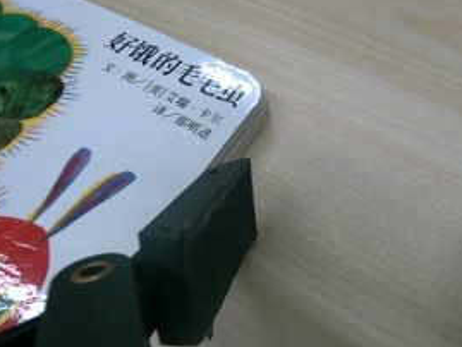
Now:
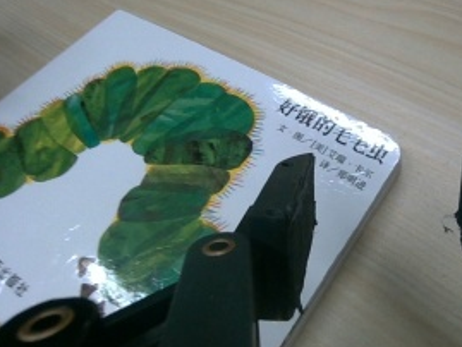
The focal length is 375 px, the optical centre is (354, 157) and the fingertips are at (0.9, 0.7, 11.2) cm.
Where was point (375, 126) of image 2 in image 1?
[233, 64]
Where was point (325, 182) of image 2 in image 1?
[157, 131]
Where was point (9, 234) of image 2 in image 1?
out of view
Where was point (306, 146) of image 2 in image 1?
[138, 89]
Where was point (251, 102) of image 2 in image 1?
[72, 36]
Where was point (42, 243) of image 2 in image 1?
out of view
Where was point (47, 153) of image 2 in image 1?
out of view
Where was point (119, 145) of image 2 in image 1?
out of view
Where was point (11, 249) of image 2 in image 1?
out of view
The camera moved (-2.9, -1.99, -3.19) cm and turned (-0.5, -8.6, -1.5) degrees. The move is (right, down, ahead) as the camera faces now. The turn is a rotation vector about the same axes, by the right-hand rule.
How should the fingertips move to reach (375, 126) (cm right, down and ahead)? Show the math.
In image 1: (233, 64)
Lens distortion: small
With the camera's turn undone = (233, 64) rotated by (0.5, 8.6, 1.5) degrees = (295, 62)
Shift in x = 295 - 375 = -80 px
Pixels from centre = 295 - 354 = -59 px
Depth = (focal length * move right - pixels from centre * move ahead) / shift = (375 * (-2.9) - (-59) * (-3.19)) / (-80) = (-1087.5 - 188.21) / (-80) = -1275.71 / (-80) = 15.9 cm
Right of the camera = (x - centre x) * depth / focal length = (375 - 354) * 15.9 / 375 = 0.9 cm
Down from the camera = (y - centre y) * depth / focal length = (126 - 157) * 15.9 / 375 = -1.3 cm
From the fingertips = (right, down, depth) - fingertips = (0.9, -1.3, 15.9) - (0.9, 0.7, 11.2) = (0.0, -2.0, 4.7) cm
Is that point where the fingertips would close? no
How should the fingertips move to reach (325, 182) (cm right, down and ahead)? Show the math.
In image 1: (157, 131)
Lens distortion: small
With the camera's turn undone = (157, 131) rotated by (0.5, 8.6, 1.5) degrees = (225, 125)
Shift in x = 225 - 325 = -100 px
Pixels from centre = 225 - 354 = -129 px
Depth = (focal length * move right - pixels from centre * move ahead) / shift = (375 * (-2.9) - (-129) * (-3.19)) / (-100) = (-1087.5 - 411.51) / (-100) = -1499.01 / (-100) = 15.0 cm
Right of the camera = (x - centre x) * depth / focal length = (325 - 354) * 15.0 / 375 = -1.2 cm
Down from the camera = (y - centre y) * depth / focal length = (182 - 157) * 15.0 / 375 = 1.0 cm
From the fingertips = (right, down, depth) - fingertips = (-1.2, 1.0, 15.0) - (0.9, 0.7, 11.2) = (-2.1, 0.3, 3.8) cm
Is that point where the fingertips would close? no
